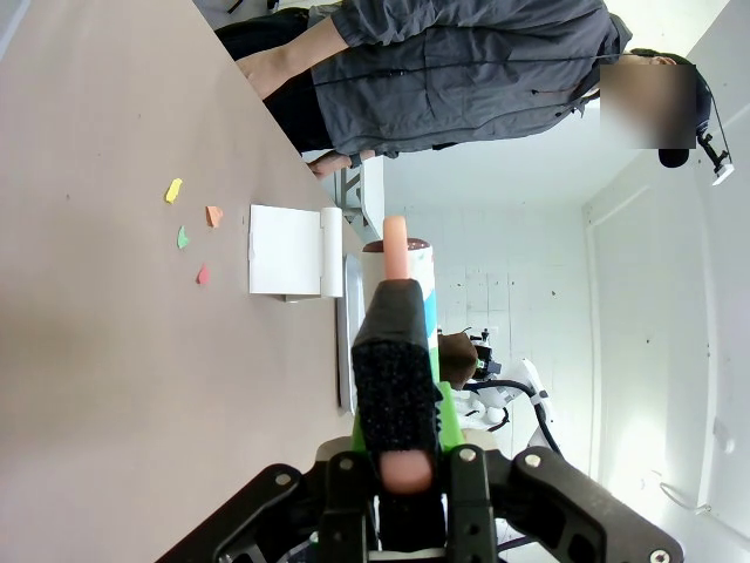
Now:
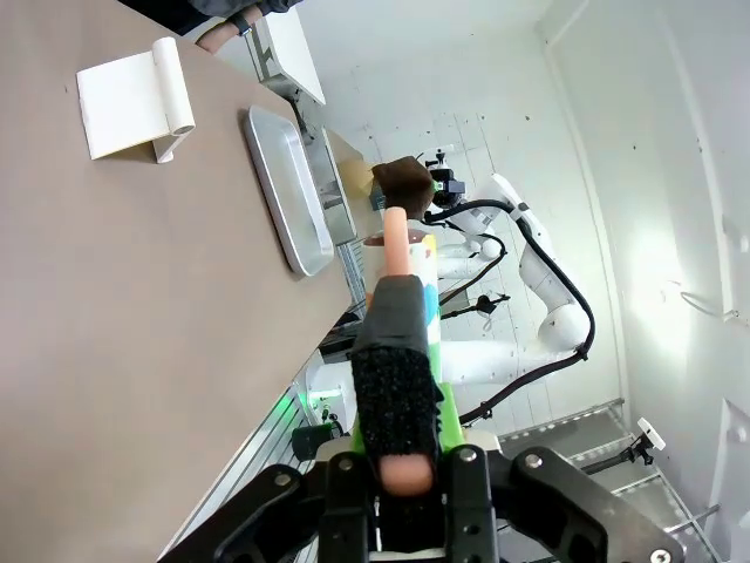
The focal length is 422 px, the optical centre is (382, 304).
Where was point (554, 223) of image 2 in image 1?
[554, 397]
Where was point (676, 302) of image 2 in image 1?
[654, 490]
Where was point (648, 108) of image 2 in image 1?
[669, 307]
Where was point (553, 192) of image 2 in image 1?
[560, 368]
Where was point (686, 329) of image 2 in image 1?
[658, 517]
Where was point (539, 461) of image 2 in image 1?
on the gripper
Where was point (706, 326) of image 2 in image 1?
[677, 517]
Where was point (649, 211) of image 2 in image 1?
[647, 403]
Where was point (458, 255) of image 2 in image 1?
[462, 412]
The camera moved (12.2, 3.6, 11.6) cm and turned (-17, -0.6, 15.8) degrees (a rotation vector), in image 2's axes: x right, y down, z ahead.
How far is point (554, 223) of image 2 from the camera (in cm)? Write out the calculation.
Match in image 1: (554, 397)
Lens distortion: too large to triangulate
Depth by eye ≈ 373.6 cm
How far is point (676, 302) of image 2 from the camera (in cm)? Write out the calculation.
Match in image 1: (654, 490)
Lens distortion: too large to triangulate
Depth by eye ≈ 251.0 cm
